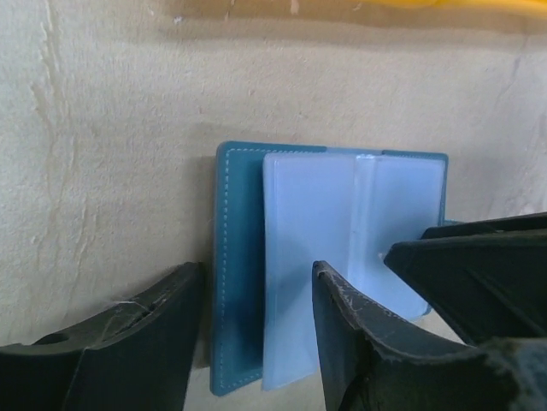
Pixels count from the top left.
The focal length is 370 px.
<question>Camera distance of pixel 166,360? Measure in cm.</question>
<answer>Pixel 166,360 sits 9.4cm from the camera.</answer>
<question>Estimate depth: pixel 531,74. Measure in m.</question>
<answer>From where the picture was taken, pixel 531,74 is about 0.266m away.</answer>
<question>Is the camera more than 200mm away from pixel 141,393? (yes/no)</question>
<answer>no</answer>
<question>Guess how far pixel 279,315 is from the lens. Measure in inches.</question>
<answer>Pixel 279,315 sits 6.3in from the camera.</answer>
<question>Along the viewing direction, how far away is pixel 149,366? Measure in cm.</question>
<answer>The range from the camera to pixel 149,366 is 8.1cm.</answer>
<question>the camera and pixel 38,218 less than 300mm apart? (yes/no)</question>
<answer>yes</answer>
